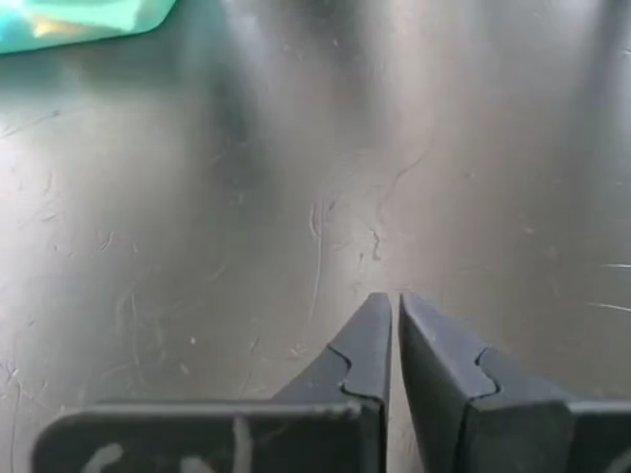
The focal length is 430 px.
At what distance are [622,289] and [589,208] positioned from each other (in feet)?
0.143

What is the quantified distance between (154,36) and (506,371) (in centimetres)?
43.9

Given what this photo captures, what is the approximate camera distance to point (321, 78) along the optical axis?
0.994 feet

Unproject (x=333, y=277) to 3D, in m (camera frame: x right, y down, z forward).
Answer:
(0.009, 0.019, 0.198)

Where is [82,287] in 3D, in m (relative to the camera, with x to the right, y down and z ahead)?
(-0.121, 0.027, 0.234)

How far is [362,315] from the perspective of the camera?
89 mm

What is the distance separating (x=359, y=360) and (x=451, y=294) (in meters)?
0.121

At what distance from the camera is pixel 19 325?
0.228 metres

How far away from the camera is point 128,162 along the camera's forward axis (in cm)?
29.4

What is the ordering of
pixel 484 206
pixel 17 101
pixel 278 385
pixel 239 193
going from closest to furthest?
pixel 278 385
pixel 484 206
pixel 239 193
pixel 17 101

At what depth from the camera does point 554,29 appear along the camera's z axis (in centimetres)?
27.6

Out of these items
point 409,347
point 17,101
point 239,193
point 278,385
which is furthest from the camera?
point 17,101

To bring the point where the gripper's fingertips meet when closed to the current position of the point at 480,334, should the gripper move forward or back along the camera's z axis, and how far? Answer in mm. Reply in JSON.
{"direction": "forward", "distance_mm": 56}

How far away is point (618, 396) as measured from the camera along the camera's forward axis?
138 millimetres

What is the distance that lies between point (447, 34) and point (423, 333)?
287mm

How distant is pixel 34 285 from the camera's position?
24.2cm

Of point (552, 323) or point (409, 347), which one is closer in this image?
point (409, 347)

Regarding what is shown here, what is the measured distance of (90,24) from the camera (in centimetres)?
41.1

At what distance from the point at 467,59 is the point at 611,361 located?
0.693 feet

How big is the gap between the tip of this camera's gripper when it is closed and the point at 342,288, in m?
0.086

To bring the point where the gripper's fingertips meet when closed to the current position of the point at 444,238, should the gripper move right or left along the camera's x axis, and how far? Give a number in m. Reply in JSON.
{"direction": "right", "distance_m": 0.041}

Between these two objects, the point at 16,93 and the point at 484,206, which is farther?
the point at 16,93

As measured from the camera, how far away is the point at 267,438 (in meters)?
0.036

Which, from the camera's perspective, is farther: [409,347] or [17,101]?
[17,101]

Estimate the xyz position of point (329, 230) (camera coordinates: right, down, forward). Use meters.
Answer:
(0.007, -0.003, 0.216)

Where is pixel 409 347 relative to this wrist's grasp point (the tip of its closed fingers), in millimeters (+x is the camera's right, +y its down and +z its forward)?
(-1, 3, -19)

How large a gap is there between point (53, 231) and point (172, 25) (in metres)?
0.245
